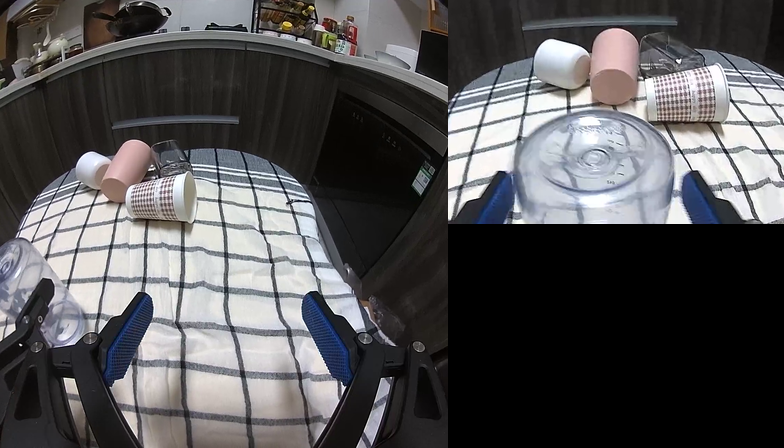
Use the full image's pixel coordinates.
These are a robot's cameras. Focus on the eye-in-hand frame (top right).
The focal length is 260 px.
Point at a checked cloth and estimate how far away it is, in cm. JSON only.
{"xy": [748, 199], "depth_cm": 20.5}
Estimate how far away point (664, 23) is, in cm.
91.5
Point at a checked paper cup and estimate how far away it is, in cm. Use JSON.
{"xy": [687, 93], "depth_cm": 27.4}
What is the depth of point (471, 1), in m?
0.87
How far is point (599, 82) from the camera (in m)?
0.33
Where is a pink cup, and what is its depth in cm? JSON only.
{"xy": [615, 69], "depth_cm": 31.3}
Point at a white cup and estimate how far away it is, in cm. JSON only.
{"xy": [559, 63], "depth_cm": 35.4}
